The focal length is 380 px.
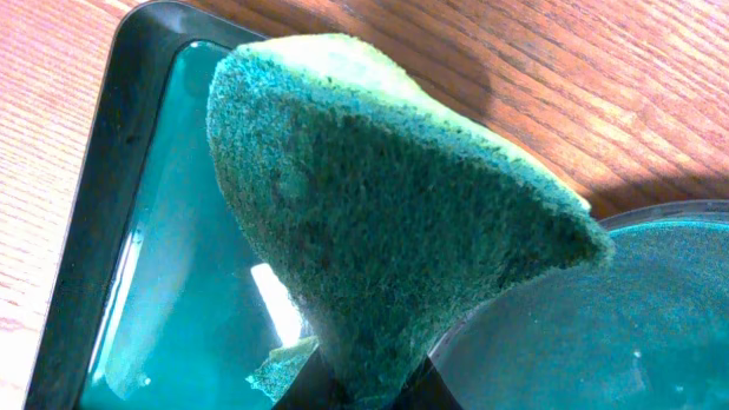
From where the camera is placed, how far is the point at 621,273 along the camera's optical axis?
21.6 centimetres

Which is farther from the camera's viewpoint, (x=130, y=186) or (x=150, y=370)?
(x=150, y=370)

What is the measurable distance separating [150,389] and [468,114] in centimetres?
25.9

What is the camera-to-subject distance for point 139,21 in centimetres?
16.8

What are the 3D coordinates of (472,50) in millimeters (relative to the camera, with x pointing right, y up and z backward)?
(60, 86, -213)

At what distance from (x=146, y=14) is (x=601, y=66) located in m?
0.236

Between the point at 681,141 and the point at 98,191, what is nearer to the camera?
the point at 98,191

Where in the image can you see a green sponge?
(389, 219)

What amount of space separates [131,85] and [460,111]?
170 mm

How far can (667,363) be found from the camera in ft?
0.765

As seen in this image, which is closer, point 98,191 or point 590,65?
point 98,191

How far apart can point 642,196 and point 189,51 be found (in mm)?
276

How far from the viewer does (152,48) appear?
18.6 cm

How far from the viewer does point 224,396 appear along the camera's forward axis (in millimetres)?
244

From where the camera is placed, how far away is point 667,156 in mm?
228

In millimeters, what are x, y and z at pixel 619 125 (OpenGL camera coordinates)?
(151, 47, -223)

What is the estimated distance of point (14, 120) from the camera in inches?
8.23

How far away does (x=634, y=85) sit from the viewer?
0.219 metres
